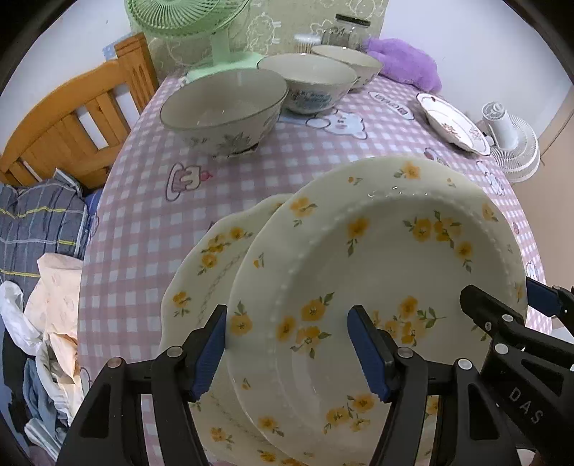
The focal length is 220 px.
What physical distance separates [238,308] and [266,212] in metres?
0.077

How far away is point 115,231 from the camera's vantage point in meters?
0.176

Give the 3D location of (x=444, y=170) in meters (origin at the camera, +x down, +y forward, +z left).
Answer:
(-0.047, 0.100, -0.092)

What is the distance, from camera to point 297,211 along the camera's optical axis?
10.4cm

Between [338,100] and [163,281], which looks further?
[338,100]

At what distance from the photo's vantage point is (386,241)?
0.116 meters

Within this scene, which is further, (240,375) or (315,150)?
(315,150)

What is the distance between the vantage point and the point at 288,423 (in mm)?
88

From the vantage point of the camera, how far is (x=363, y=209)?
10.3 cm

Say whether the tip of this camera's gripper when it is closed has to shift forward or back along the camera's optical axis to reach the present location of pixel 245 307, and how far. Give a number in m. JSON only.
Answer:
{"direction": "back", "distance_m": 0.031}

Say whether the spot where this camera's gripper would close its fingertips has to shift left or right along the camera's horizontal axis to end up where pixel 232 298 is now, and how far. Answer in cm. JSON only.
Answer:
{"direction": "left", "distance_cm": 2.7}

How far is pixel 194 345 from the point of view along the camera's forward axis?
78mm

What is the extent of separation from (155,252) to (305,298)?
0.144 metres

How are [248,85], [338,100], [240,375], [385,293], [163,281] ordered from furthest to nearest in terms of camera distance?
[338,100]
[248,85]
[163,281]
[385,293]
[240,375]

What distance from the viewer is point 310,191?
0.104 metres

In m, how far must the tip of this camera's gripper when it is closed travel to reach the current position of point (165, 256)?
0.118

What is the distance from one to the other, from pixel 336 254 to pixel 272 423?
0.095m

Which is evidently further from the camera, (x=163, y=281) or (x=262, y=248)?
(x=163, y=281)

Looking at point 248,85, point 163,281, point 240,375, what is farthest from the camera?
point 248,85

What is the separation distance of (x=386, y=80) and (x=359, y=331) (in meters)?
0.527

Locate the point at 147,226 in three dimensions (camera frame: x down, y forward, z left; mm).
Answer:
(-23, 181, 137)

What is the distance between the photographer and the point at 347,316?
0.120 m

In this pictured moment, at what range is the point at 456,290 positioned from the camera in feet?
0.373

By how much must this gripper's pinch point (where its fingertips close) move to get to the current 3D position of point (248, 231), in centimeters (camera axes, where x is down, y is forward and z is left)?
(-4.8, 2.4, 2.9)

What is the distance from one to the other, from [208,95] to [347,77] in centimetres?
17.4

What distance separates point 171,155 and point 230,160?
0.259 feet

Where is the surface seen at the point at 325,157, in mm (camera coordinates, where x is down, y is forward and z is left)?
(-102, 225, -40)
